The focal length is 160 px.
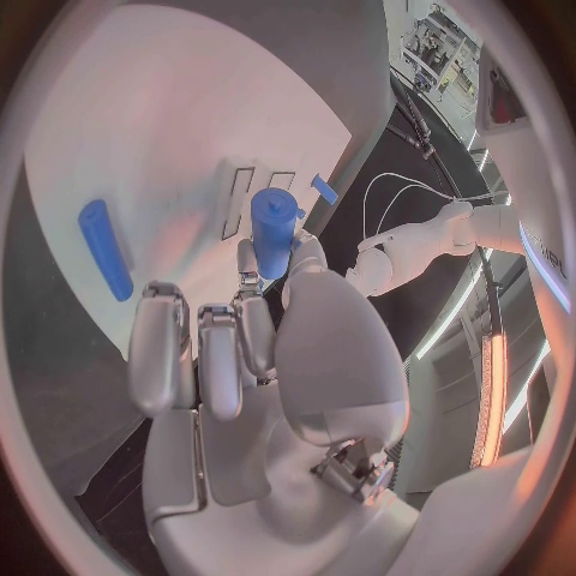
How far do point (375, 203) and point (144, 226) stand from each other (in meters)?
0.796

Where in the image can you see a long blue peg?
[106, 249]

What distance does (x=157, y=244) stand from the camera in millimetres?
90

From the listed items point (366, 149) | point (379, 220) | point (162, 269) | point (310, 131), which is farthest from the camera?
point (379, 220)

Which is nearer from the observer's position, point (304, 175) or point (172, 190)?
point (172, 190)

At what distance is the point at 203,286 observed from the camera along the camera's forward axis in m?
0.178

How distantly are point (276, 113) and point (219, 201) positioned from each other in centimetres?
7.3

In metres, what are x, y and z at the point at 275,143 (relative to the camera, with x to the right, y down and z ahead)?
(-0.006, -0.103, 0.122)

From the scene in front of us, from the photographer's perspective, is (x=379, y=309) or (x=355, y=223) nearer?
(x=355, y=223)

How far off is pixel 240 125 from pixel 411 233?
379mm

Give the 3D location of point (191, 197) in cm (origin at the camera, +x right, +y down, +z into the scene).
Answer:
(-6.1, -4.9, 9.3)

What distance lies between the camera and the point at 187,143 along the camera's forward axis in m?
0.067

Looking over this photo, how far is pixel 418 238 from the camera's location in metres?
0.283

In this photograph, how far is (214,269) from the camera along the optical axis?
177 mm

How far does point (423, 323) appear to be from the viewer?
0.815 m

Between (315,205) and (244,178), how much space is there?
0.292 meters

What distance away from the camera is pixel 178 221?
0.095 metres

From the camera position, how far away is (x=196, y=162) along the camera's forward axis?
7.9cm
